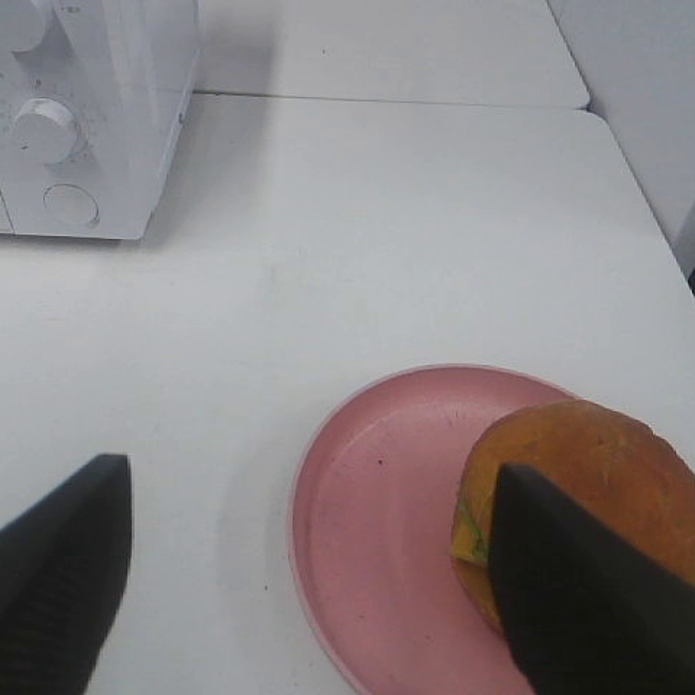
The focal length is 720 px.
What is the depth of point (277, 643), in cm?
33.9
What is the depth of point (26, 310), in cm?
49.3
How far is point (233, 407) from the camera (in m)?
0.436
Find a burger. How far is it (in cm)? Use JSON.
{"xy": [604, 456], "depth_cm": 29.5}
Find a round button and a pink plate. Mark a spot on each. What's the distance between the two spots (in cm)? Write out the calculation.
Round button: pixel (70, 203), depth: about 50.3 cm
Pink plate: pixel (393, 616), depth: about 33.9 cm
Gap across the image: about 30.1 cm
Depth gap = 50.3 - 33.9 = 16.4 cm
Distance = sqrt(gap across the image^2 + depth gap^2) = sqrt(30.1^2 + 16.4^2) = 34.3 cm
